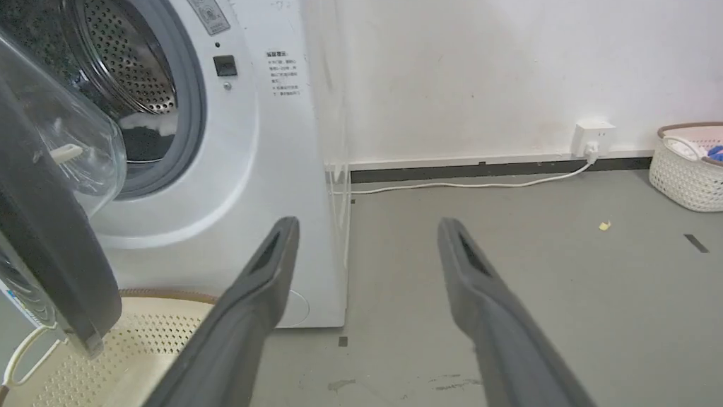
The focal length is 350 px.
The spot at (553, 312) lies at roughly 65.8 centimeters from the camera.
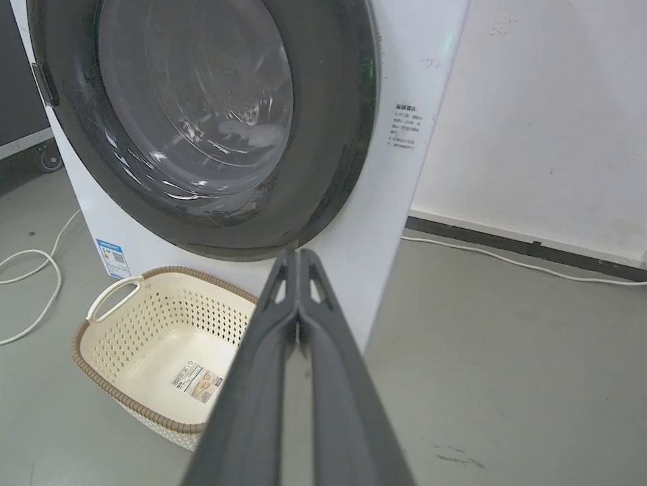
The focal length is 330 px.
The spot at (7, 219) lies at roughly 92.3 centimeters from the camera.
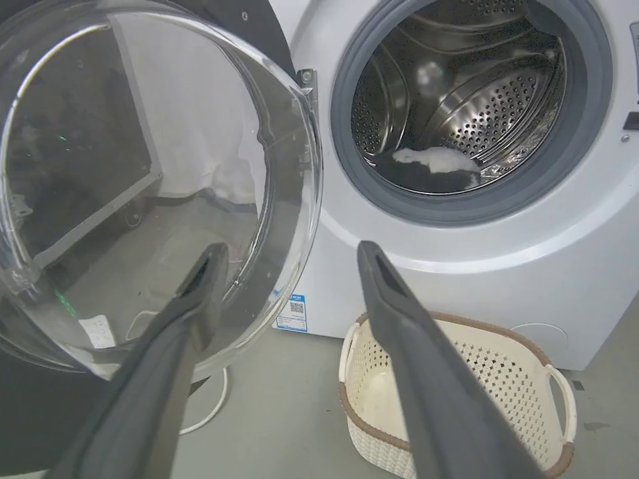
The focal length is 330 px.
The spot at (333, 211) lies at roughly 54.9 centimeters from the camera.
